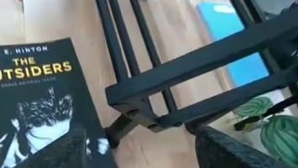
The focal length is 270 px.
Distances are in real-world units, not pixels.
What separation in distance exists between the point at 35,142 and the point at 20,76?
0.273 ft

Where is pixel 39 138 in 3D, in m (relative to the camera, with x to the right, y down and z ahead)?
(-0.121, 0.060, 0.287)

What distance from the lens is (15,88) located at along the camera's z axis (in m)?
0.301

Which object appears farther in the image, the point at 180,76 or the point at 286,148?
the point at 286,148

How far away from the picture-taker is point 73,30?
0.406 meters

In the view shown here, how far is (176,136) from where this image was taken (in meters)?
0.404

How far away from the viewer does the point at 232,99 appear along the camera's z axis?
0.312 m

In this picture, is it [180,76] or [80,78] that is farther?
[80,78]

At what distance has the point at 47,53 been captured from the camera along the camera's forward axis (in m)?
0.343

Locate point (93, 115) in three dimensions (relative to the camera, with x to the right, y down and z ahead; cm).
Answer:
(-6.9, 3.9, 32.9)

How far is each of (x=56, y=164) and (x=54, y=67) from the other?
28.9cm

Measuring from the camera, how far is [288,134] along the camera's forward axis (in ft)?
1.131

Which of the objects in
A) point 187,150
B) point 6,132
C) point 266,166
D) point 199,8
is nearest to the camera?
point 266,166

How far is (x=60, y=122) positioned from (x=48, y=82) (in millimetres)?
53

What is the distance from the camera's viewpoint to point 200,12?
1.971 feet

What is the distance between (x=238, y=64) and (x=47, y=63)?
38.9 cm

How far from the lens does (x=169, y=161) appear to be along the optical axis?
37.6cm

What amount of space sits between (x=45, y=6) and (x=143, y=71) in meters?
0.180

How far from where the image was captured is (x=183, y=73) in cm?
21.5

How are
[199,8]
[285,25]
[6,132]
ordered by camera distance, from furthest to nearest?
[199,8] > [6,132] > [285,25]

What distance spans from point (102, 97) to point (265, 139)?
23.1 cm

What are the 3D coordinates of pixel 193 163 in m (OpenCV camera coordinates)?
(0.063, 0.114, 0.395)

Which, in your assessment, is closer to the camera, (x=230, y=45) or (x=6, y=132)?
(x=230, y=45)
